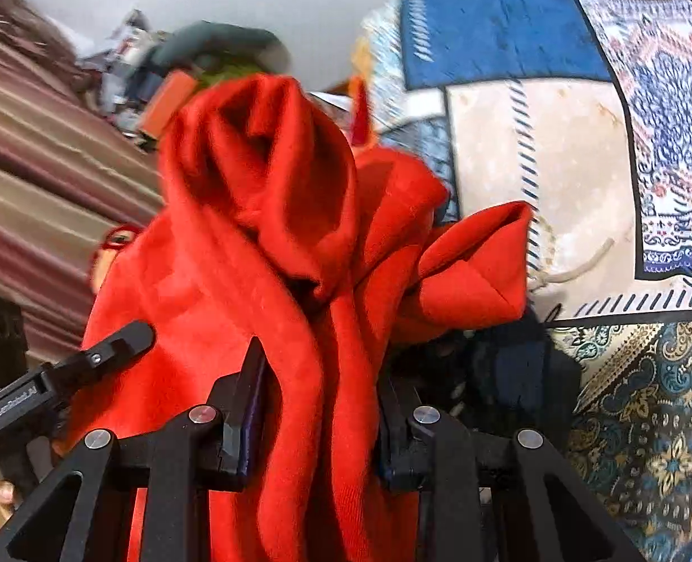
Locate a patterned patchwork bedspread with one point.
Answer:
(657, 173)

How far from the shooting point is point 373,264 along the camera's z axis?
0.116 metres

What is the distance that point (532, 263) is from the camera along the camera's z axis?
230 mm

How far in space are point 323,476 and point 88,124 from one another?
5.862 feet

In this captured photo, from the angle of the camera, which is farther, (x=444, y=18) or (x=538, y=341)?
(x=444, y=18)

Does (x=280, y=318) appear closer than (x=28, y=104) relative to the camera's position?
Yes

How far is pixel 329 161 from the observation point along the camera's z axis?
0.118 m

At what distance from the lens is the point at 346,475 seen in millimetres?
74

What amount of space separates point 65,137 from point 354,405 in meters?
1.771

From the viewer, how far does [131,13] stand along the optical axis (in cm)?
101.0

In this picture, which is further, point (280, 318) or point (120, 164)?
point (120, 164)

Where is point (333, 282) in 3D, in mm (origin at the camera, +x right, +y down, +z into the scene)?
(-4, 1, 104)

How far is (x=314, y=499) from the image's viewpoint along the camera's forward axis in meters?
0.076

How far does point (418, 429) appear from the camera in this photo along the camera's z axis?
3.01 inches

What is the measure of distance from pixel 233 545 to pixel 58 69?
2087mm

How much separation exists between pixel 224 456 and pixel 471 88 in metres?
0.329

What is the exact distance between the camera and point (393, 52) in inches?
11.97

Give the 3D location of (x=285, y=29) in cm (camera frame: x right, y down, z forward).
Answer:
(-21.4, -101.2, 110.6)
